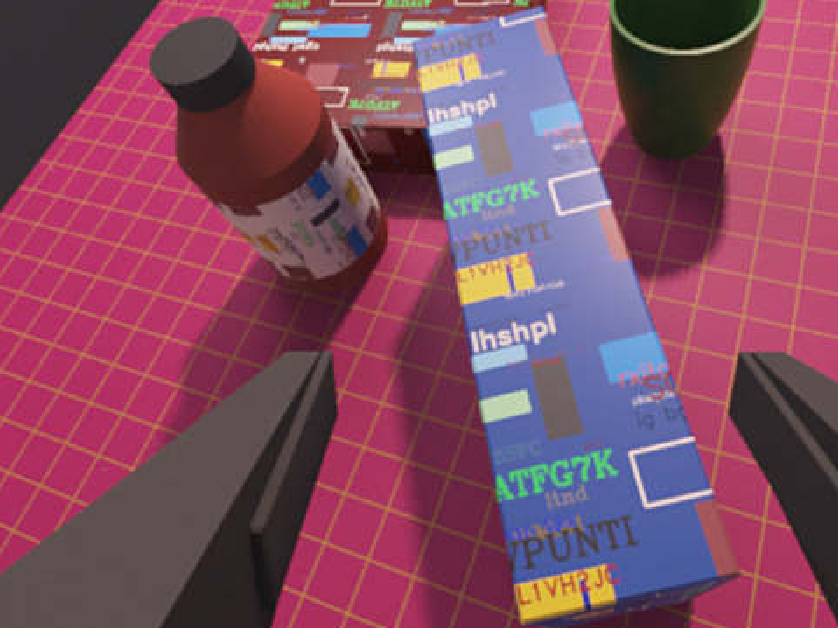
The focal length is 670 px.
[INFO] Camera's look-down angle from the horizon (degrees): 61
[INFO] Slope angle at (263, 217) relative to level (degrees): 90
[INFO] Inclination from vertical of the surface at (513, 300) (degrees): 90
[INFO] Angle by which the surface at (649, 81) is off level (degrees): 88
